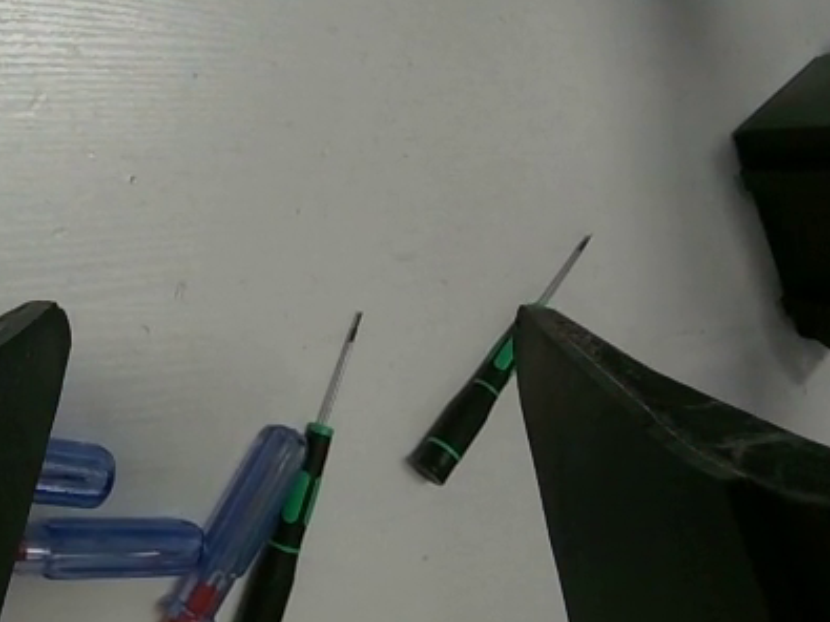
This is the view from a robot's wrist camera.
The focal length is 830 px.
(1) i need the depth for the black-green screwdriver seen at x=274, y=576
[a] 50 in
[b] 13 in
[c] 20 in
[d] 32 in
Solution: [b] 13 in
(2) If the gripper were to line up with the black-green screwdriver seen at x=274, y=576, would it shift left or right?
[a] right
[b] left
Solution: [b] left
